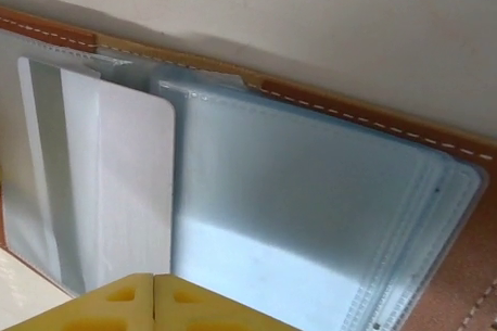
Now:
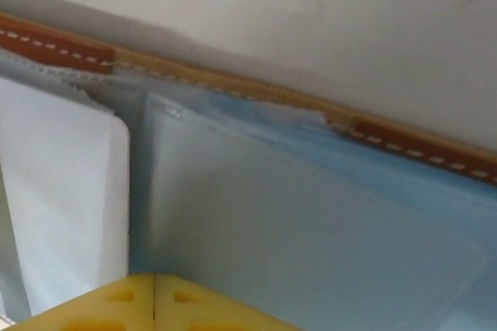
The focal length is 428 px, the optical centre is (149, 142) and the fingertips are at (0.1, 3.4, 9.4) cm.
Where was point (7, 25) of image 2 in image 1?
[24, 20]
